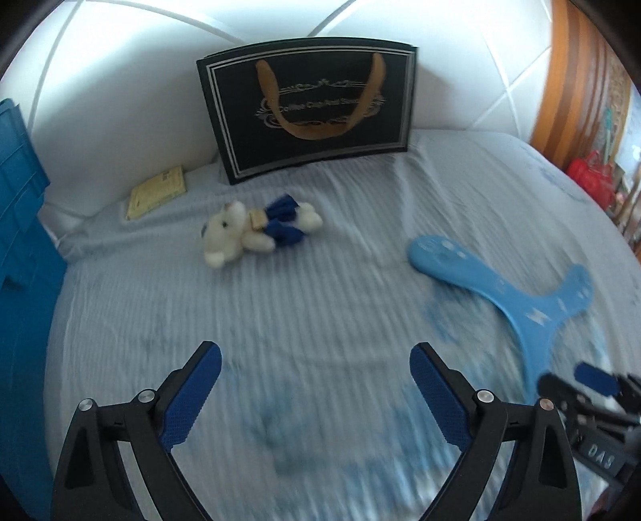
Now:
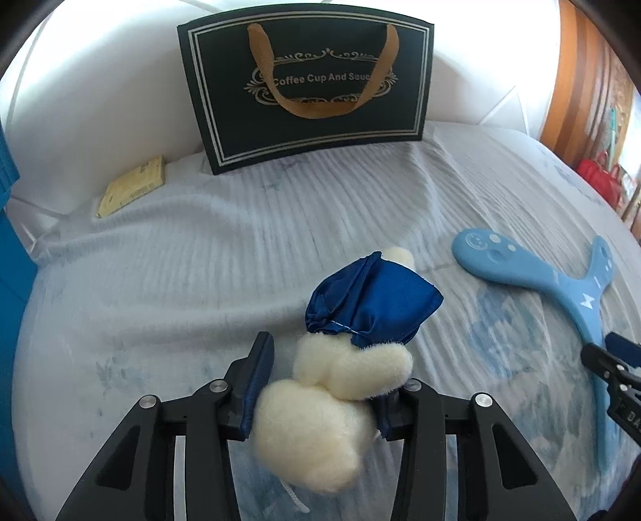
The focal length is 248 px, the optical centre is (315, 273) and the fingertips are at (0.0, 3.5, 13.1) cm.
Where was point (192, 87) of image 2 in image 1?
[212, 114]
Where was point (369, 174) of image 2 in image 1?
[356, 184]
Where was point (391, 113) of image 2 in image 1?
[379, 129]
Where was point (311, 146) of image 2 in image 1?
[311, 160]
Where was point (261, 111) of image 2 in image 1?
[269, 133]
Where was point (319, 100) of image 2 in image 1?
[316, 123]
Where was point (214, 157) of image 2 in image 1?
[230, 171]
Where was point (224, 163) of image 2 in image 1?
[239, 176]
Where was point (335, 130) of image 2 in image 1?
[330, 147]
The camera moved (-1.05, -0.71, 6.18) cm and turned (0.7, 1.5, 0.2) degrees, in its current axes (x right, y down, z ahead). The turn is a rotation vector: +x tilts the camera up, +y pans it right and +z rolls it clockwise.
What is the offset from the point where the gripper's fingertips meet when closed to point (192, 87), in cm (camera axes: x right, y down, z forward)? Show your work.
In image 1: (212, 114)
Lens distortion: too large to triangulate
Depth ≈ 16.2 cm
Right of the camera ≈ -11.6 cm
Down from the camera ≈ -17.4 cm
From the fingertips = (right, down, depth) - fingertips = (-11.6, -17.4, 16.2) - (0.0, 3.5, 13.1) = (-11.6, -20.9, 3.1) cm
Between the fingers? no
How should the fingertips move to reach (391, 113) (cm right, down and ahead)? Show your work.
In image 1: (379, 129)
Lens distortion: too large to triangulate
Depth ≈ 23.9 cm
Right of the camera ≈ 9.0 cm
Down from the camera ≈ -19.0 cm
From the fingertips = (right, down, depth) - fingertips = (9.0, -19.0, 23.9) - (0.0, 3.5, 13.1) = (9.0, -22.5, 10.8) cm
Between the fingers? no
